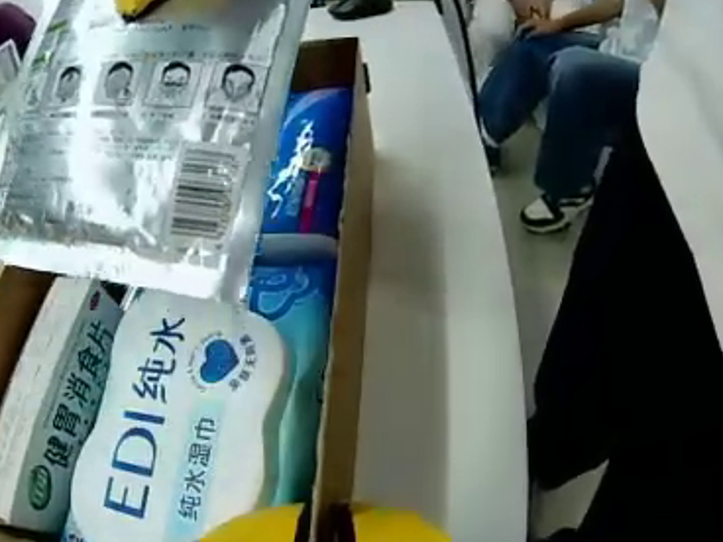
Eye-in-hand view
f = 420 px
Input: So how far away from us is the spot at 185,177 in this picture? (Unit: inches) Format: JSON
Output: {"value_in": 4.5}
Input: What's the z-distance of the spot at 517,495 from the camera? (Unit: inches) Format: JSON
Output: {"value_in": 5.9}
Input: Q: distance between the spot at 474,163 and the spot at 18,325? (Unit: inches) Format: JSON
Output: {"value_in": 11.5}
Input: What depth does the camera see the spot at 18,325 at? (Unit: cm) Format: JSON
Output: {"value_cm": 14.0}
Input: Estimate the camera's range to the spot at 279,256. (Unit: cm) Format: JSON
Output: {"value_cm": 16.9}
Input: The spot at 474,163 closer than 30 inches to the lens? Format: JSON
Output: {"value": true}
